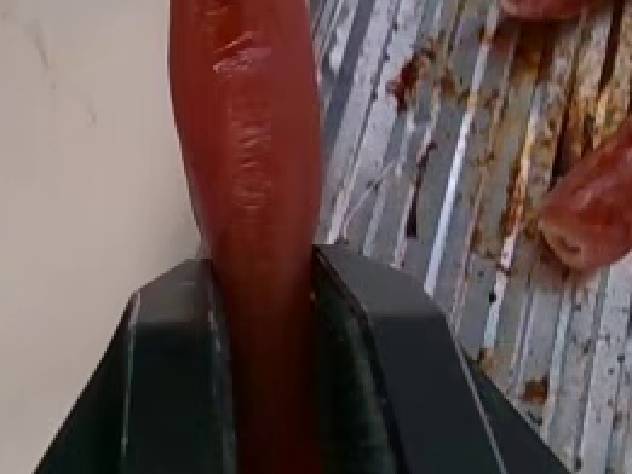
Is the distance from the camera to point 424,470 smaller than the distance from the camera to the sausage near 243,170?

yes

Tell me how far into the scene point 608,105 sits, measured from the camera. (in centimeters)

About 19.8 cm from the camera.

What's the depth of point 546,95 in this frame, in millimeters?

Its depth is about 197 mm.

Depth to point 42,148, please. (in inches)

About 7.0 in from the camera.

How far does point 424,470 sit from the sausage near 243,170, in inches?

About 1.4 in apart.

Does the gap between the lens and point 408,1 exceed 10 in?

no

